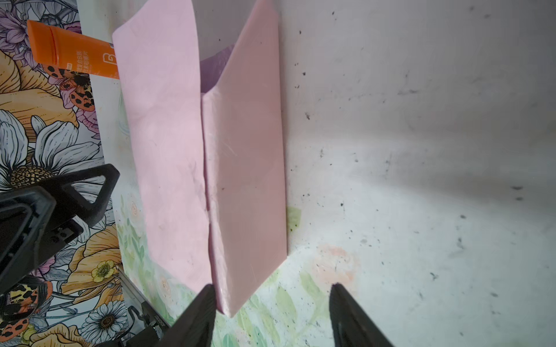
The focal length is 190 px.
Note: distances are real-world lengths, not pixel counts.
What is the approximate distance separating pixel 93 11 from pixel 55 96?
240mm

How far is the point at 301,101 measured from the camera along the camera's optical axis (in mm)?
160

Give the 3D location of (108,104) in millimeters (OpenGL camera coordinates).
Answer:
(-373, 170, -442)

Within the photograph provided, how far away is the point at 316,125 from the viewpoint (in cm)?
15.6

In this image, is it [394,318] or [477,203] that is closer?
[477,203]

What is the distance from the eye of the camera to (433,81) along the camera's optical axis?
0.362 ft

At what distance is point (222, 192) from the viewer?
0.409ft

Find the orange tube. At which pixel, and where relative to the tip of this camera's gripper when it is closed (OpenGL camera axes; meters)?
(68, 51), offset (-0.305, 0.238, -0.199)

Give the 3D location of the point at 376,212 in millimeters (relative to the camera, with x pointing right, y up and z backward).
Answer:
(75, -19, -140)

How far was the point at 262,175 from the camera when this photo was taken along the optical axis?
152 mm

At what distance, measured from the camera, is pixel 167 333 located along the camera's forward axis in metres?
0.064

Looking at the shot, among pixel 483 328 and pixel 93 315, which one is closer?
pixel 483 328

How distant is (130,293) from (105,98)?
53.0 centimetres

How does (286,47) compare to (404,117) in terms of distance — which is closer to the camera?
(404,117)

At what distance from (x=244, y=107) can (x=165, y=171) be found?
0.082 m

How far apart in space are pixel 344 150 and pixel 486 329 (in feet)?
0.427

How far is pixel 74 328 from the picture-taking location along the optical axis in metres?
0.576

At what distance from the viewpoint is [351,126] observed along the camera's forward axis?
0.140m
